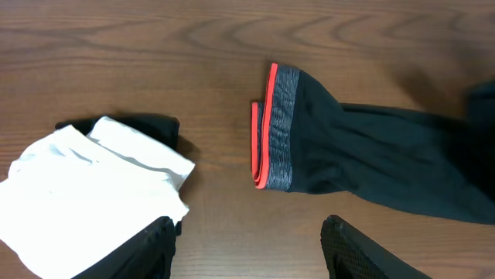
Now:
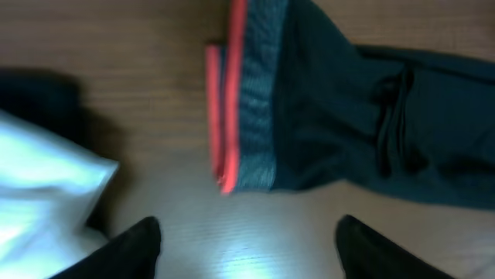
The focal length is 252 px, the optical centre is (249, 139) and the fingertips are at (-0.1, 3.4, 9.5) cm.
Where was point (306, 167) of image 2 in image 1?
[313, 174]
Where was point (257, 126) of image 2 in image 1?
[281, 147]
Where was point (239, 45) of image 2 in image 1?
[271, 101]
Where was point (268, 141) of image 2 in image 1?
[288, 155]
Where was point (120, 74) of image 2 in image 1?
[199, 117]
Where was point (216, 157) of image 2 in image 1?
[255, 166]
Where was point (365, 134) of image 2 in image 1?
[354, 157]
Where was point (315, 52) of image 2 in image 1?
[317, 106]
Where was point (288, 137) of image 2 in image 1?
[301, 156]
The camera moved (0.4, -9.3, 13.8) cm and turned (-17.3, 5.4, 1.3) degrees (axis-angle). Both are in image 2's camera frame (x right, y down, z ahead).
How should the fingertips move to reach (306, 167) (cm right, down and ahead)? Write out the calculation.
Same point in image 1: (313, 174)
Lens distortion: small
With the camera's turn undone = (313, 174) rotated by (17.3, -5.4, -1.3) degrees = (288, 96)
Disparity in y = 96 − 167 = -71 px
Pixels from centre = 96 − 139 = -43 px
Depth = (focal length × move down − pixels from centre × move ahead) ÷ disparity = (252 × (-9.3) − (-43) × 13.8) ÷ (-71) = (-2343.6 − (-593.4)) ÷ (-71) = -1750.2 ÷ (-71) = 24.7 cm
Right of the camera = (x − centre x) × depth ÷ focal length = (306 − 249) × 24.7 ÷ 252 = 5.6 cm
Down from the camera = (y − centre y) × depth ÷ focal length = (167 − 139) × 24.7 ÷ 252 = 2.7 cm
From the fingertips = (right, down, depth) − fingertips = (5.6, 2.7, 24.7) − (-0.1, 3.4, 9.5) = (5.7, -0.7, 15.2) cm
Would closing now pinch that exact spot? no
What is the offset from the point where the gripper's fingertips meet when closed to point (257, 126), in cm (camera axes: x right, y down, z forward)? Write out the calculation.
Same point in image 1: (281, 147)
Lens distortion: small
With the camera's turn undone = (281, 147) rotated by (17.3, -5.4, -1.3) degrees = (257, 69)
Disparity in y = 69 − 126 = -57 px
Pixels from centre = 69 − 139 = -70 px
Depth = (focal length × move down − pixels from centre × move ahead) ÷ disparity = (252 × (-9.3) − (-70) × 13.8) ÷ (-57) = (-2343.6 − (-966)) ÷ (-57) = -1377.6 ÷ (-57) = 24.2 cm
Right of the camera = (x − centre x) × depth ÷ focal length = (257 − 249) × 24.2 ÷ 252 = 0.8 cm
Down from the camera = (y − centre y) × depth ÷ focal length = (126 − 139) × 24.2 ÷ 252 = -1.2 cm
From the fingertips = (right, down, depth) − fingertips = (0.8, -1.2, 24.2) − (-0.1, 3.4, 9.5) = (0.9, -4.6, 14.7) cm
Would closing now pinch that exact spot? no
